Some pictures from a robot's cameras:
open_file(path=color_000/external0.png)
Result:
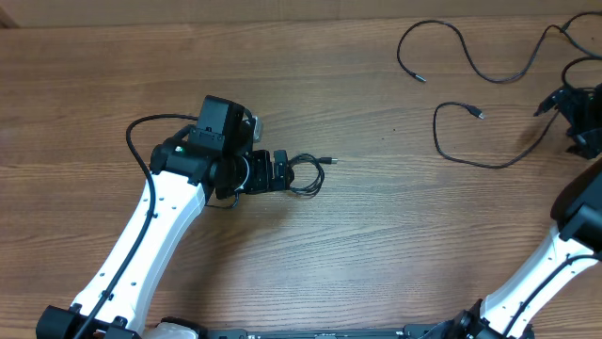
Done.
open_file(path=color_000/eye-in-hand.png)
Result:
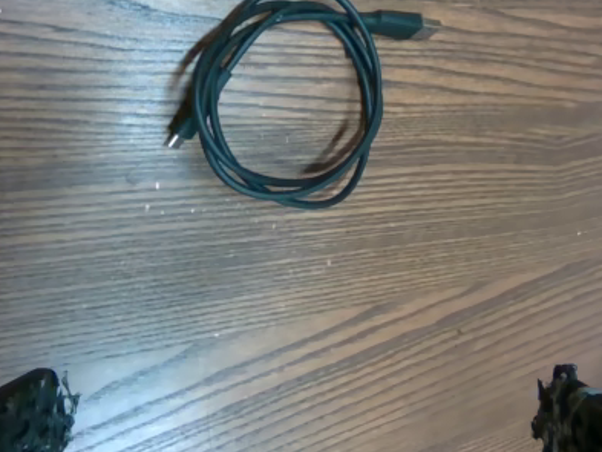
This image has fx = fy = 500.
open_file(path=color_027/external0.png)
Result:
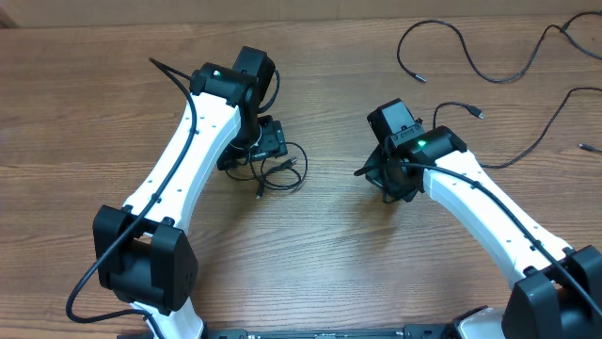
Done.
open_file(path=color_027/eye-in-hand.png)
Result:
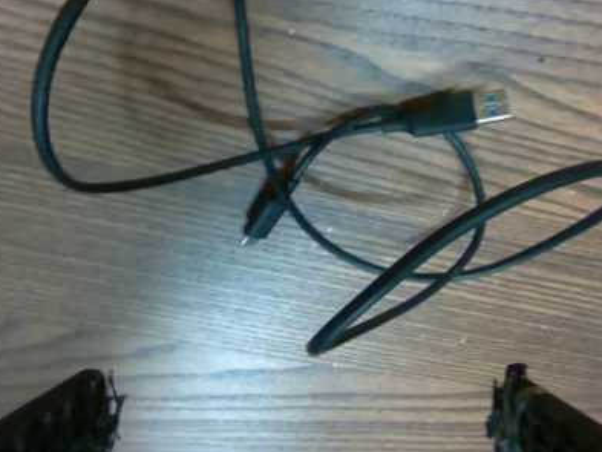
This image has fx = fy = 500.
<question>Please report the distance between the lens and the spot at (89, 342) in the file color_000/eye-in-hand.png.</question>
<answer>About 226 mm</answer>
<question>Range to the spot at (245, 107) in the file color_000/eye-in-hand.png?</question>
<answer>About 231 mm</answer>
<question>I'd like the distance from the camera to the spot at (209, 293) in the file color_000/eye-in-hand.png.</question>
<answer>About 243 mm</answer>
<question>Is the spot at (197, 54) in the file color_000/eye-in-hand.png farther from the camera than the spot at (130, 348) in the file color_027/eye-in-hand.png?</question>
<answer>No</answer>
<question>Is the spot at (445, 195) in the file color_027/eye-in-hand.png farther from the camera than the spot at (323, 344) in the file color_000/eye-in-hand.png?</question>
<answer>No</answer>
